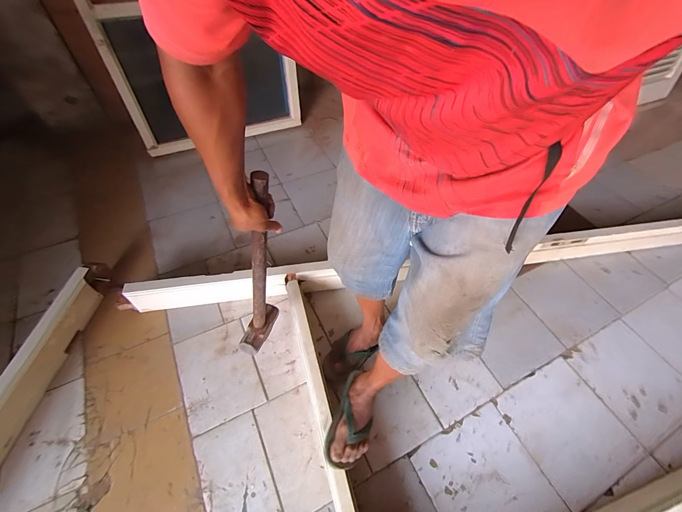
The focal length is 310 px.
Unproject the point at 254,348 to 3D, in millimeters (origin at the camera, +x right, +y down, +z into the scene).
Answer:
(-247, 262, 892)

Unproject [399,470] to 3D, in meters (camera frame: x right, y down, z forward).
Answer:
(0.160, 0.589, 0.860)

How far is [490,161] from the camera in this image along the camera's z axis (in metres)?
0.346

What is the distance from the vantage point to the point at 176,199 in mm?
1371

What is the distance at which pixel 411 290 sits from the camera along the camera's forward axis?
536 millimetres

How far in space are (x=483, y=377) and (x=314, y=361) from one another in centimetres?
55.5

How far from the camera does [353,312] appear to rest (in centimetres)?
110.9

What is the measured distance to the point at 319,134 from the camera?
1.913 meters

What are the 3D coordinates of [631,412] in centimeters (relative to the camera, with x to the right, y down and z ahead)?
(90.0, 48.5, 97.4)

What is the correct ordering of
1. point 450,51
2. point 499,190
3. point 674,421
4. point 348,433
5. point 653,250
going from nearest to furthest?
point 450,51 < point 499,190 < point 348,433 < point 674,421 < point 653,250

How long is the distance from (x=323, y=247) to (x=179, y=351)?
65.1 cm

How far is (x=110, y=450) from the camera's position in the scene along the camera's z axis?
33.43 inches

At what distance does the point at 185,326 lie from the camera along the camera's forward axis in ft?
3.496

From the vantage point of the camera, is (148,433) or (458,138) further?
(148,433)

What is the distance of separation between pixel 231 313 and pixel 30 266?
73.6cm

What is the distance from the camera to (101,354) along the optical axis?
3.270 feet

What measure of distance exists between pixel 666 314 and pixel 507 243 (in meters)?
1.310

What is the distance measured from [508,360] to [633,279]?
2.389ft

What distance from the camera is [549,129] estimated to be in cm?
28.5

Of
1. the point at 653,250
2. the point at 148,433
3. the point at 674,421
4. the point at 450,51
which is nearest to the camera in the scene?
the point at 450,51

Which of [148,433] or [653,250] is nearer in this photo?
[148,433]

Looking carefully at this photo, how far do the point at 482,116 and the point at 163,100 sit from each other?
1.730 metres
